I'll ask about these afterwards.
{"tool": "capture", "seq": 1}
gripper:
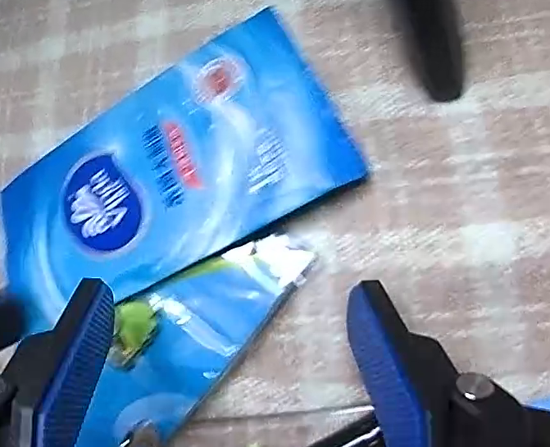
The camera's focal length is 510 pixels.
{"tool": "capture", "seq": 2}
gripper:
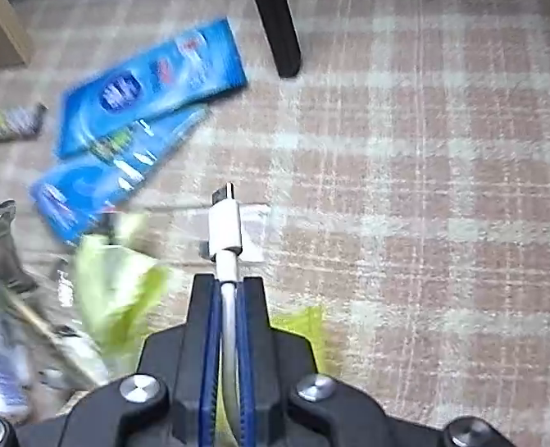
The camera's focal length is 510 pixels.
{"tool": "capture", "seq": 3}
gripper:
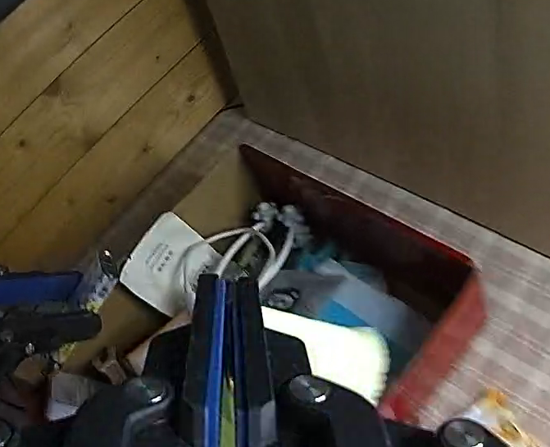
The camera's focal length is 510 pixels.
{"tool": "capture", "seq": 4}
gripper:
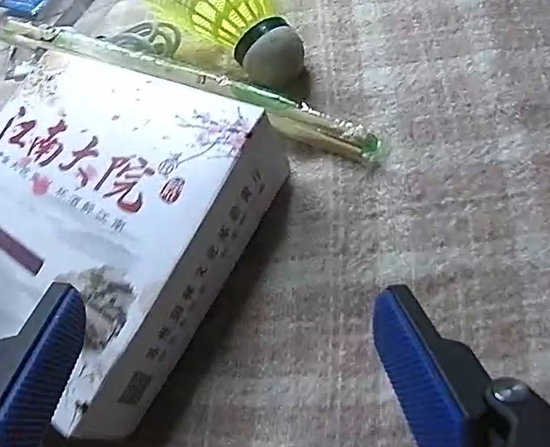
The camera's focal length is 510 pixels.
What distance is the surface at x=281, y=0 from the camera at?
Around 23.0 cm.
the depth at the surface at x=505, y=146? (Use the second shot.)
Around 22.1 cm.
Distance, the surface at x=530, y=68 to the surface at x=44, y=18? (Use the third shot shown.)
Around 46.7 cm.
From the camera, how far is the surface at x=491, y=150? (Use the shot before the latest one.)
Around 34.5 cm.
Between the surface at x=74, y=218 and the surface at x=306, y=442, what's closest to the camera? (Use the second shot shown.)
The surface at x=306, y=442.
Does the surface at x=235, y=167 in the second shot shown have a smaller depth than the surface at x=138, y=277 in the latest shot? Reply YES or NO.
NO.
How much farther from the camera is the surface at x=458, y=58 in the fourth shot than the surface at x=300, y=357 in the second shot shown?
9.6 cm.
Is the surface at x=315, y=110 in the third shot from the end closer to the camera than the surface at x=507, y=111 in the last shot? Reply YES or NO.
NO.
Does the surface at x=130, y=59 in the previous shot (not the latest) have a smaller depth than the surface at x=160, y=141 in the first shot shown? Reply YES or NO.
NO.
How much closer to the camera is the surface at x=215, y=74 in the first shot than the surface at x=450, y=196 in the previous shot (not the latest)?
26.6 cm.
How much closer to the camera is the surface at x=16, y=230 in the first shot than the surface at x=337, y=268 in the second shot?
5.9 cm.
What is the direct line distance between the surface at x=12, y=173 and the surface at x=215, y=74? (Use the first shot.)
Around 9.3 cm.
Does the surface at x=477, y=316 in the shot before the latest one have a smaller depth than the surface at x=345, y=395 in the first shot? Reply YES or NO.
NO.
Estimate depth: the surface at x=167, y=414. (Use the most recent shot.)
Around 16.3 cm.
